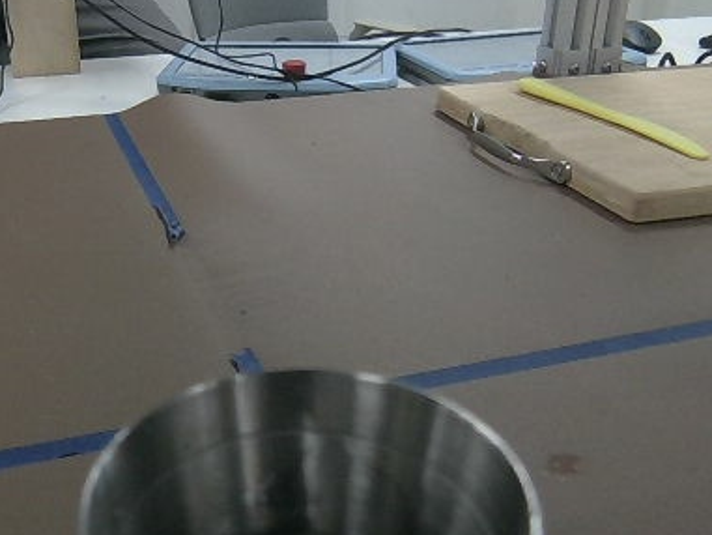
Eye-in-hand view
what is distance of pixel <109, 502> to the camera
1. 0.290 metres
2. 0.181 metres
2. 0.181 metres
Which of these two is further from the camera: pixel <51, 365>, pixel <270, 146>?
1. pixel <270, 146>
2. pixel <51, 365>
1. pixel <270, 146>
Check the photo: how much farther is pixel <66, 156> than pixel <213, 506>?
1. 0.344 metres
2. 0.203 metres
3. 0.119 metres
1. 0.344 metres
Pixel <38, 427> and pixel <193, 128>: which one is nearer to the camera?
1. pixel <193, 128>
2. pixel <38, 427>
2. pixel <38, 427>
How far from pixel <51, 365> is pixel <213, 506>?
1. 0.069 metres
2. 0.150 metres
2. 0.150 metres
